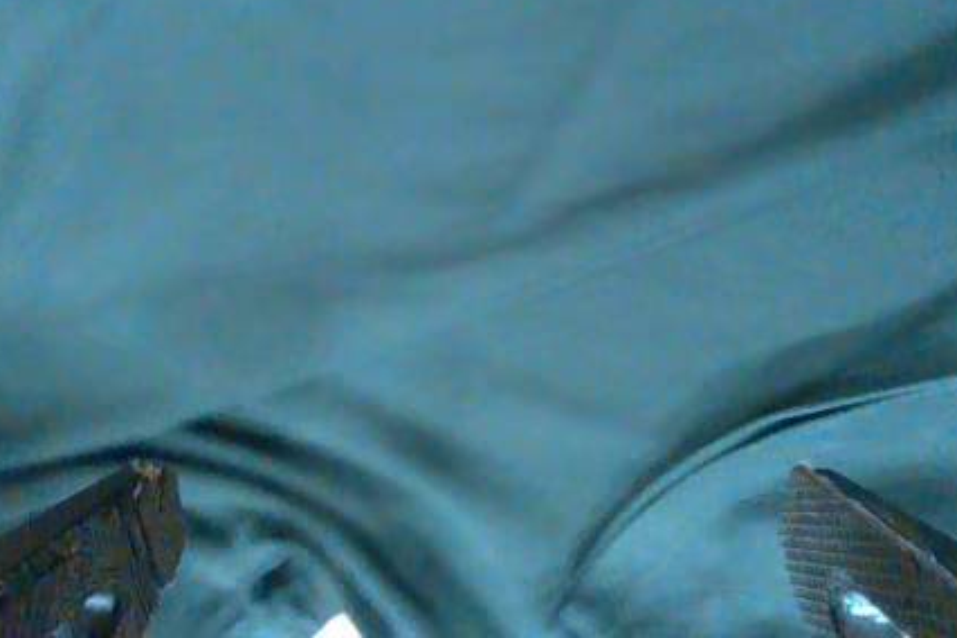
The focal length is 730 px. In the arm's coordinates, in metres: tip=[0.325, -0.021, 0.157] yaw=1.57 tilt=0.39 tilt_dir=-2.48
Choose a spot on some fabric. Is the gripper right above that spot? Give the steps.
Fabric: pixel (490, 185)
Where the gripper would land: (601, 273)
Offset right in the image ≈ -0.040 m
Offset up in the image ≈ 0.031 m
Image right, in the arm's axes = (cos(yaw), sin(yaw)) = (cos(1.57), sin(1.57)) = (0.001, 1.000)
Image up, in the arm's axes = (-sin(yaw), cos(yaw)) = (-1.000, 0.001)
Move = offset right × image right + offset up × image up = -0.040 × (0.001, 1.000) + 0.031 × (-1.000, 0.001) = (-0.031, -0.040) m
New position = tip + move = (0.325, -0.021) + (-0.031, -0.040) = (0.294, -0.061) m
Length of the move = √((-0.031)² + (-0.040)²) = 0.051 m
Lined up (within 0.02 m)? 0.051 ≥ 0.02, so no
